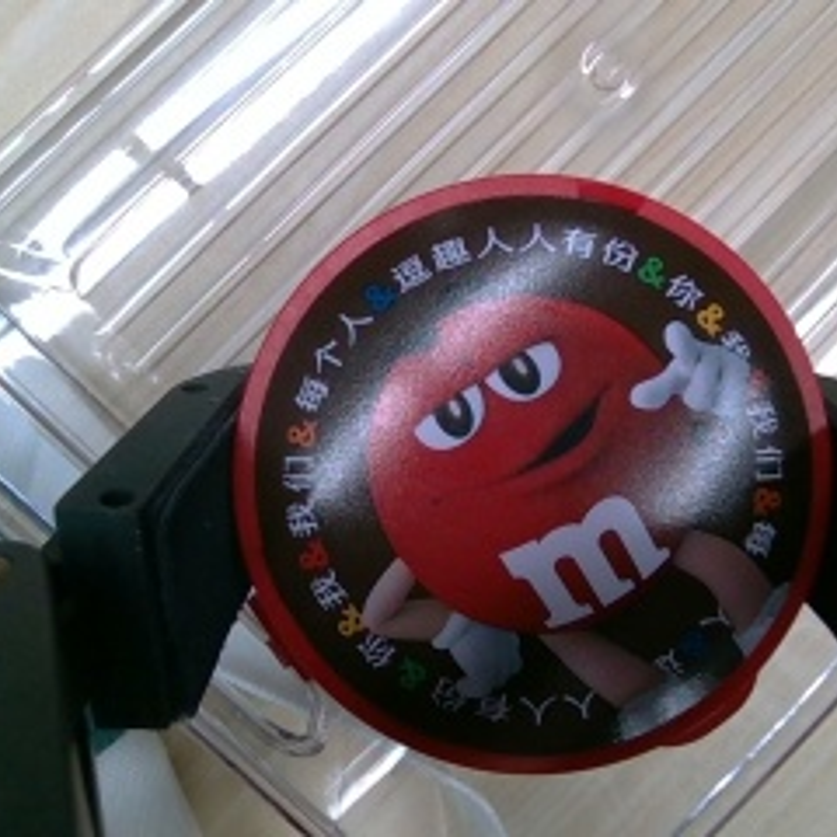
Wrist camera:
Before the grasp: does the round red candy tin fit within a 1 inch grip aperture?
A) Yes
B) No
B

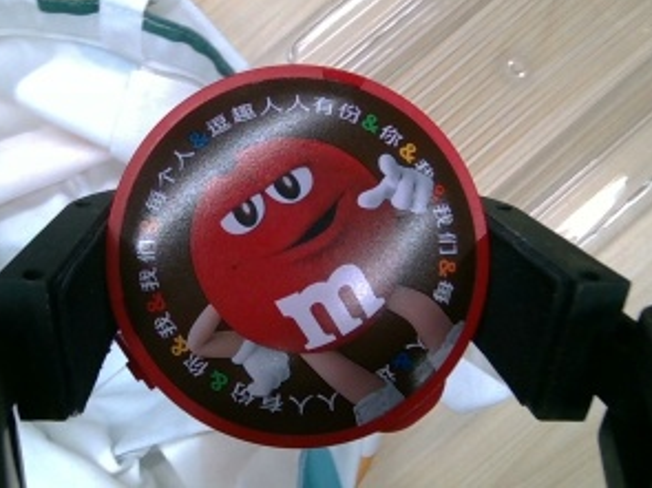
Before the grasp: does the round red-lidded candy tin fit within a 1.2 inches grip aperture?
A) Yes
B) No
B

